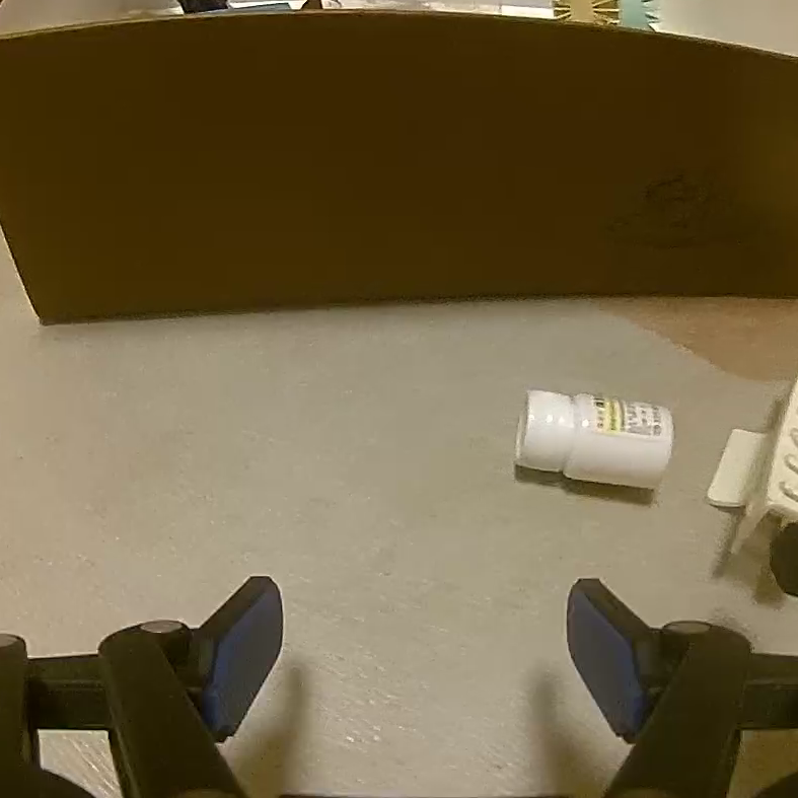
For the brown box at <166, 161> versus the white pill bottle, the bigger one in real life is the brown box.
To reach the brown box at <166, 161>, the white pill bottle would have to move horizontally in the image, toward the left.
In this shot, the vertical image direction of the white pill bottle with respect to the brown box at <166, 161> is down.
